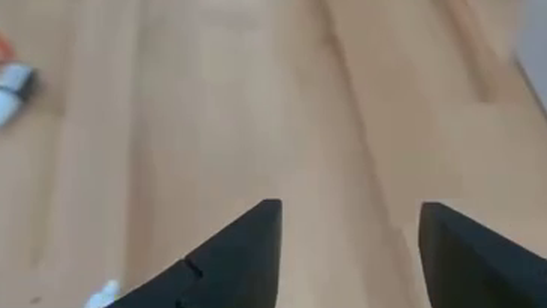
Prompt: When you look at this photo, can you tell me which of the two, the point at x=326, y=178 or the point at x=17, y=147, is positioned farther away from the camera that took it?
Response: The point at x=17, y=147

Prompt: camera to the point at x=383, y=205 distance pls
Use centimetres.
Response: 25.3 centimeters

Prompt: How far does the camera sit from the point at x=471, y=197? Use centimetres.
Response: 24.7 centimeters

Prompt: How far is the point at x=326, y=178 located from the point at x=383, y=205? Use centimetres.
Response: 3.5 centimeters

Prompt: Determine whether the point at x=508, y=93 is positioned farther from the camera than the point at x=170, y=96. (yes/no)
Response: No

